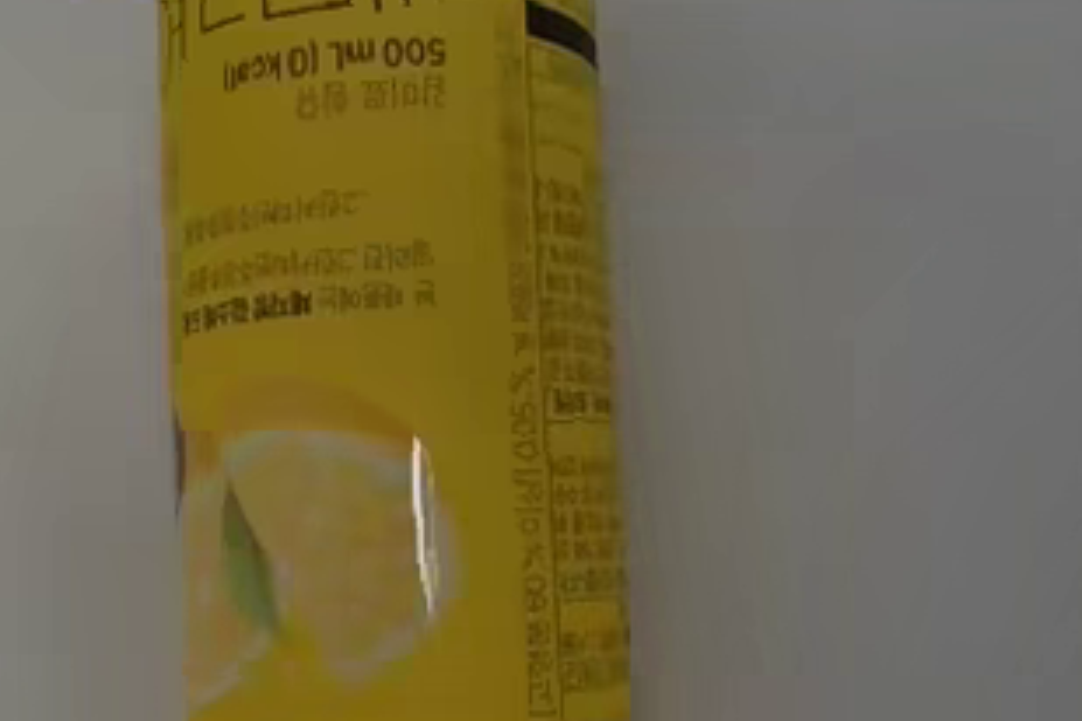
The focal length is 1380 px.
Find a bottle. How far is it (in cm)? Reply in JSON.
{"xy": [393, 330], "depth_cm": 16.9}
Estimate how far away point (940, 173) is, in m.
0.21
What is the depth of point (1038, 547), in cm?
20.3
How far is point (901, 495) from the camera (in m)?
0.21
